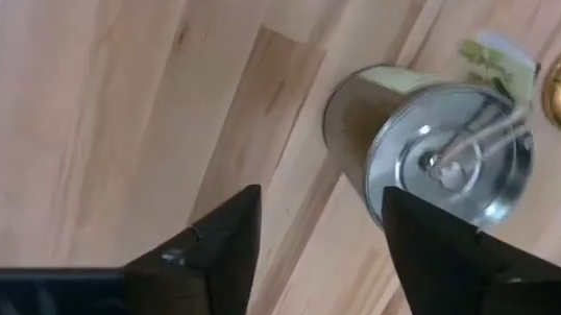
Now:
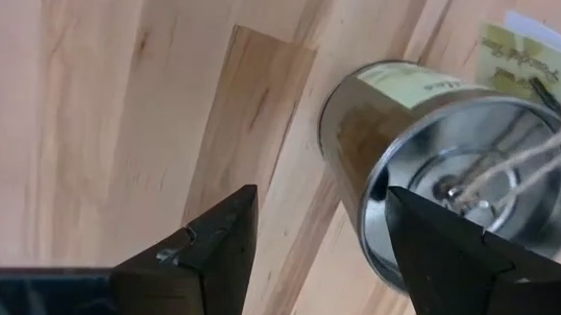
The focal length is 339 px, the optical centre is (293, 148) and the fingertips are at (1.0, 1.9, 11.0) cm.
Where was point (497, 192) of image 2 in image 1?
[467, 159]
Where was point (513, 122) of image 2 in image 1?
[480, 110]
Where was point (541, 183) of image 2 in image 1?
[500, 154]
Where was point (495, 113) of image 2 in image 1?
[466, 99]
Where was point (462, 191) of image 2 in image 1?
[440, 159]
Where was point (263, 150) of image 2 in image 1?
[275, 134]
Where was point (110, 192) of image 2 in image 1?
[136, 166]
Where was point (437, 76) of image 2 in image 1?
[423, 74]
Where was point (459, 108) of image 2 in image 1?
[440, 93]
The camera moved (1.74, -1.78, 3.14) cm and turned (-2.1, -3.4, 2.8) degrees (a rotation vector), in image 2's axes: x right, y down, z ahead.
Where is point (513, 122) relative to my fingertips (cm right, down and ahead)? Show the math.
In image 1: (480, 110)
Lens distortion: small
Without the rotation = (480, 110) rotated by (2.1, 3.4, -2.8) degrees = (506, 86)
Parallax in y = 86 - 122 = -36 px
Pixels from centre = 86 - 148 = -62 px
Depth = (focal length × move down - pixels from centre × move ahead) / parallax = (339 × (-1.78) - (-62) × 3.14) / (-36) = (-603.42 - (-194.68)) / (-36) = -408.74 / (-36) = 11.4 cm
Right of the camera = (x - centre x) × depth / focal length = (513 - 293) × 11.4 / 339 = 7.4 cm
Down from the camera = (y - centre y) × depth / focal length = (122 - 148) × 11.4 / 339 = -0.9 cm
Offset = (right, down, depth) - fingertips = (7.4, -0.9, 11.4) - (1.0, 1.9, 11.0) = (6.4, -2.8, 0.4) cm
Between the fingers? no
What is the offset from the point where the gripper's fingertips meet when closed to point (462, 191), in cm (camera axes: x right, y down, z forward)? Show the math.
In image 1: (440, 159)
Lens distortion: small
Without the rotation = (440, 159) rotated by (2.1, 3.4, -2.8) degrees = (465, 139)
Parallax in y = 139 - 191 = -52 px
Pixels from centre = 139 - 148 = -9 px
Depth = (focal length × move down - pixels from centre × move ahead) / parallax = (339 × (-1.78) - (-9) × 3.14) / (-52) = (-603.42 - (-28.26)) / (-52) = -575.16 / (-52) = 11.1 cm
Right of the camera = (x - centre x) × depth / focal length = (462 - 293) × 11.1 / 339 = 5.5 cm
Down from the camera = (y - centre y) × depth / focal length = (191 - 148) × 11.1 / 339 = 1.4 cm
Offset = (right, down, depth) - fingertips = (5.5, 1.4, 11.1) - (1.0, 1.9, 11.0) = (4.5, -0.5, 0.1) cm
Between the fingers? maybe
